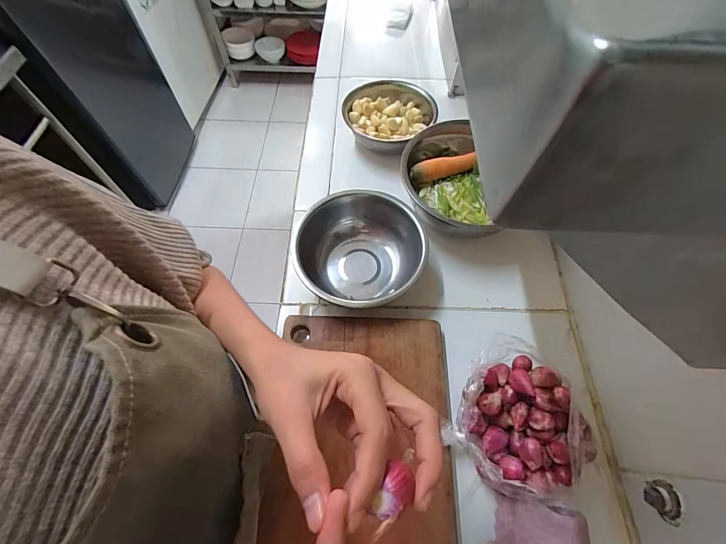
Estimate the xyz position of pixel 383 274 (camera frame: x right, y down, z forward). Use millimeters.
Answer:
(34, 5, 533)

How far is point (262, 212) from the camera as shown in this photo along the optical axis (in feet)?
6.501

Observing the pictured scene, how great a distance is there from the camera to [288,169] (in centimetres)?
188.0

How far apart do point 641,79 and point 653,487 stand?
0.489 m

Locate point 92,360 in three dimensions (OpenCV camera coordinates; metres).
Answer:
(-0.153, 0.050, 0.184)

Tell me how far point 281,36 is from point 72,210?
2.420 metres

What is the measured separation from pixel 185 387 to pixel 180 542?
0.083 metres

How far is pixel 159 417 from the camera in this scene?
170mm

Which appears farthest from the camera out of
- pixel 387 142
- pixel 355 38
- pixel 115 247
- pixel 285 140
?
pixel 285 140

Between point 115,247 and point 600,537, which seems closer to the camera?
point 115,247

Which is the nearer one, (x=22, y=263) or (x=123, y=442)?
(x=123, y=442)

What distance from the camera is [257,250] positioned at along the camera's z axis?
172.4 centimetres

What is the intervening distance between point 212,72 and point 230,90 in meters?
0.240

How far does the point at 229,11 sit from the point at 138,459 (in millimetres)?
2446

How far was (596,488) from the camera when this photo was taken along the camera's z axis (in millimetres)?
406

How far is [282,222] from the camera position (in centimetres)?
196.8

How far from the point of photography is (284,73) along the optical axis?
2.157m

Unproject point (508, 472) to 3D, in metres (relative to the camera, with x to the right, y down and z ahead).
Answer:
(0.161, 0.222, 0.361)

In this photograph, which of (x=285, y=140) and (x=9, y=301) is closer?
(x=9, y=301)

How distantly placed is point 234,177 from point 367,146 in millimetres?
1597

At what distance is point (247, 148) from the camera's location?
196.4 centimetres

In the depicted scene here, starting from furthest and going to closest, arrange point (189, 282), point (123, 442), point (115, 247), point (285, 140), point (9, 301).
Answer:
point (285, 140) > point (189, 282) > point (115, 247) > point (9, 301) > point (123, 442)

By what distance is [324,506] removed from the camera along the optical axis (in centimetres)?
14.9
